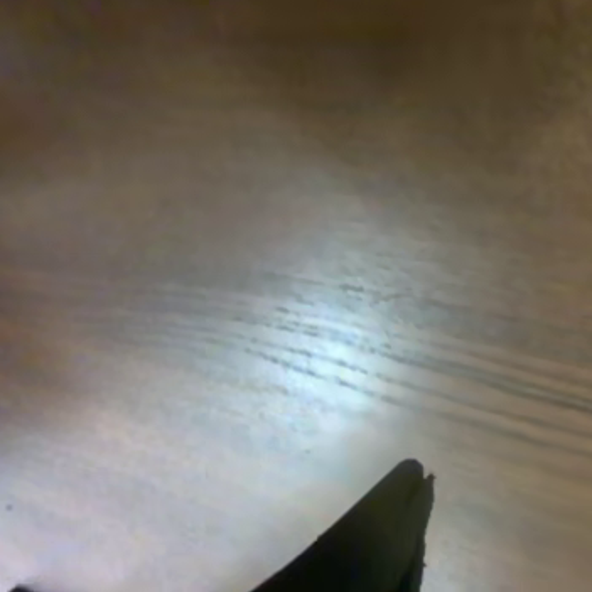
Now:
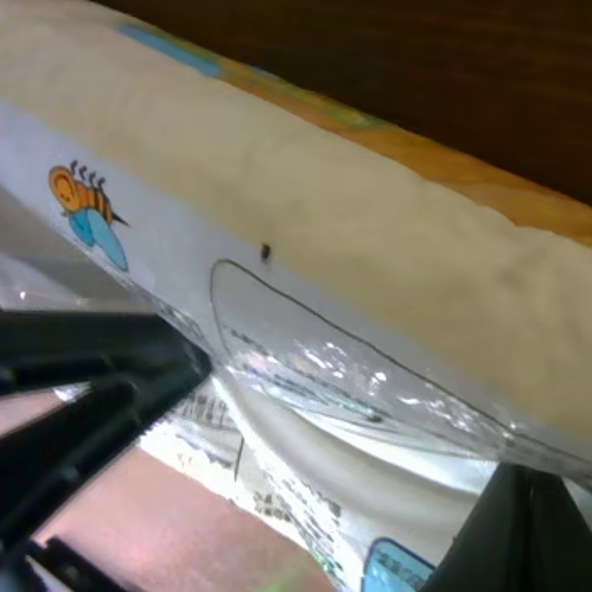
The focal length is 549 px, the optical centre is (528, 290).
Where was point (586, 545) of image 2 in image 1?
on the gripper
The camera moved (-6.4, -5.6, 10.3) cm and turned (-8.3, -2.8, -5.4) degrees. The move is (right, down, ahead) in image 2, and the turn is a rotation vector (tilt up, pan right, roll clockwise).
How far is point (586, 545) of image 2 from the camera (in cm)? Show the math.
In image 1: it moves with the camera, so can't triangulate
Depth by eye: about 6.4 cm
